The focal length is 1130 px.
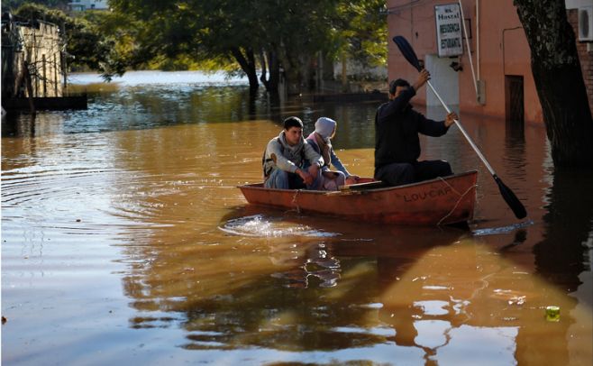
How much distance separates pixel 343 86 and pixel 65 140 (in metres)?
22.4

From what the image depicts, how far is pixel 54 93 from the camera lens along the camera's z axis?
185ft

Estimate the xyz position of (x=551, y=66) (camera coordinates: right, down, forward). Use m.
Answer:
(3.70, -1.69, 16.31)

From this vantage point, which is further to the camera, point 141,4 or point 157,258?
point 141,4

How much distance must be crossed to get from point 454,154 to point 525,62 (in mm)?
6847

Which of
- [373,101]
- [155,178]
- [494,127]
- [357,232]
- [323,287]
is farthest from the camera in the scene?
[373,101]

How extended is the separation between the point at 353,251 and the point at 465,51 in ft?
68.9

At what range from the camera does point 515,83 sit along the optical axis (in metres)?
27.9

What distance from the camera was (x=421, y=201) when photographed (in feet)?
39.9

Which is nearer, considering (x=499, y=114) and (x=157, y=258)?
(x=157, y=258)

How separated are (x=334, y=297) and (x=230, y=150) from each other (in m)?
14.3

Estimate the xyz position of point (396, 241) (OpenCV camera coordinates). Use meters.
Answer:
(1.03, 0.60, 11.70)

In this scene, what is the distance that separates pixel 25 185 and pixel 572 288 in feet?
35.0

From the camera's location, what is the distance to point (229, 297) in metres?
9.12

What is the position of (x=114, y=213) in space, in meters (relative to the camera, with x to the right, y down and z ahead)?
(-2.31, 0.38, 14.26)

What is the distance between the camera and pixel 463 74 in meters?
31.9

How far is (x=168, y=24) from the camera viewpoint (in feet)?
164

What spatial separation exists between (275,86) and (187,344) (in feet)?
152

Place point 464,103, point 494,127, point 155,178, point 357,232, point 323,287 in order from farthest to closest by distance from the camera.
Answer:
point 464,103 > point 494,127 > point 155,178 > point 357,232 > point 323,287

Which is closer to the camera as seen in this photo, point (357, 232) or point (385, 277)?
point (385, 277)

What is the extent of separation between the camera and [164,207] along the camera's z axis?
14688mm

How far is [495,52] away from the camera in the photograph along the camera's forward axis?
28.8m

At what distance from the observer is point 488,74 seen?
29.6m
